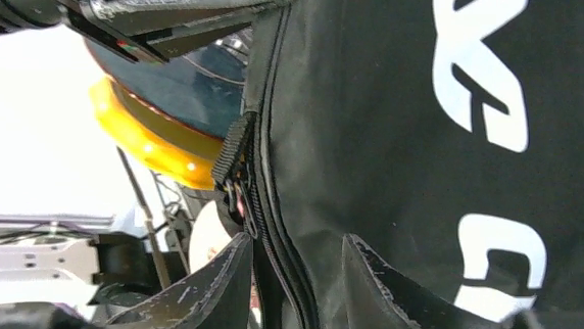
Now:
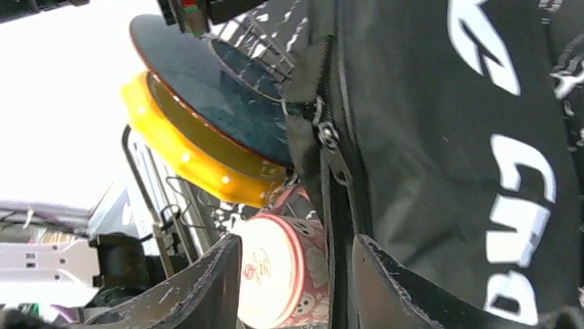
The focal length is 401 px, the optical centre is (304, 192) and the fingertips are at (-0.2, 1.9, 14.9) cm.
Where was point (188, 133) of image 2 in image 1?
[151, 126]
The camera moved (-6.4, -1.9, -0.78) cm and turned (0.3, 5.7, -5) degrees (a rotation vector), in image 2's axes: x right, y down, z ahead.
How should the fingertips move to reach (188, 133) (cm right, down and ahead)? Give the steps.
In image 1: (151, 126)
Lens distortion: small
Corrected for the turn = (151, 126) rotated by (-0.3, -5.7, 5) degrees = (110, 110)
Shift in x = 110 - 188 = -78 px
Pixels from centre = 110 - 304 = -194 px
Depth = (focal length * move right - pixels from centre * move ahead) / shift = (401 * (-6.4) - (-194) * (-0.78)) / (-78) = (-2566.4 - 151.32) / (-78) = -2717.72 / (-78) = 34.8 cm
Right of the camera = (x - centre x) * depth / focal length = (188 - 304) * 34.8 / 401 = -10.1 cm
Down from the camera = (y - centre y) * depth / focal length = (133 - 192) * 34.8 / 401 = -5.1 cm
From the fingertips = (right, down, depth) - fingertips = (-10.1, -5.1, 34.8) - (-0.2, 1.9, 14.9) = (-9.9, -7.0, 19.9) cm
Between the fingers? no
